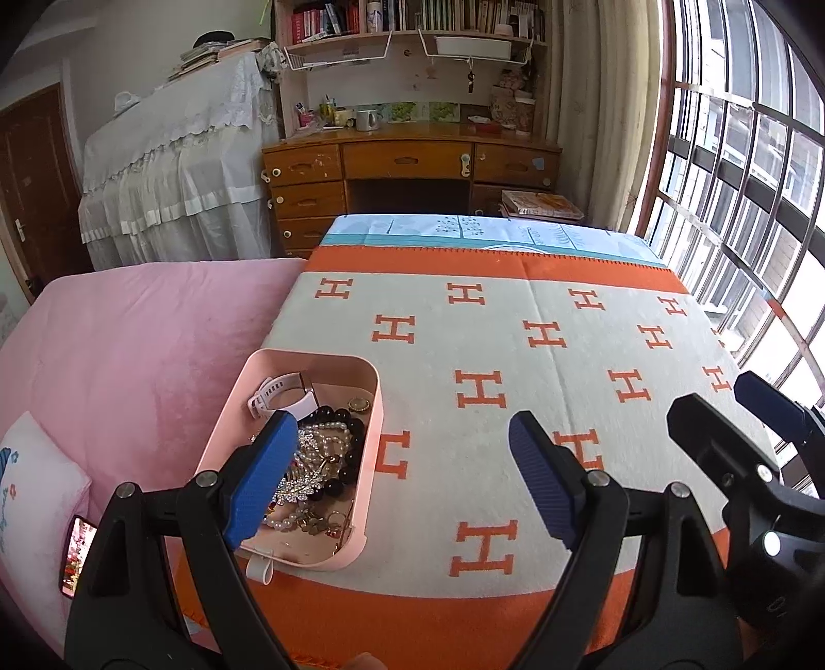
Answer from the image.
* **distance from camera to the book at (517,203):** 90.3 centimeters
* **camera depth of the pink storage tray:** 29.3 centimeters
